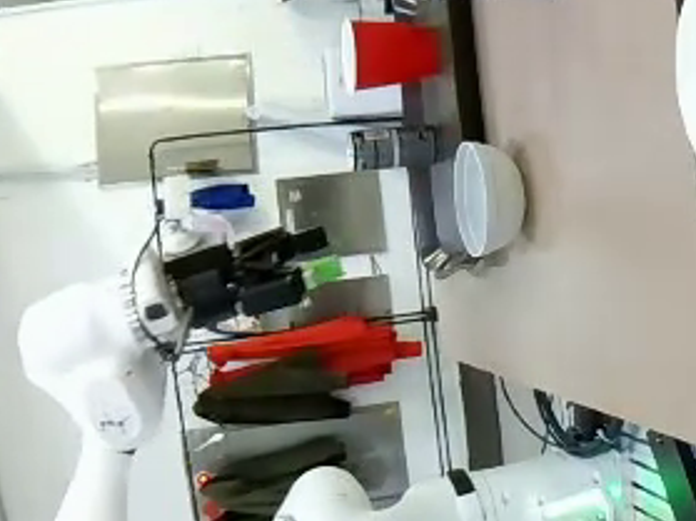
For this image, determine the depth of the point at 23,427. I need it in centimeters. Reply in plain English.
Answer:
The point at 23,427 sits 433.5 cm from the camera.
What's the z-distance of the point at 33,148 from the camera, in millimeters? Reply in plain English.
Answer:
The point at 33,148 lies at roughly 4412 mm from the camera.
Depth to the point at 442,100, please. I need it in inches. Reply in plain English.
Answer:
From where the picture was taken, the point at 442,100 is about 42.1 in away.
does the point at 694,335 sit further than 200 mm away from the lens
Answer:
yes
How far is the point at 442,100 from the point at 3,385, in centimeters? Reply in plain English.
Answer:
The point at 442,100 and the point at 3,385 sit about 383.8 cm from each other.
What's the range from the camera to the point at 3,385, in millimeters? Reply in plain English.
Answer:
Measured from the camera, the point at 3,385 is 4332 mm away.
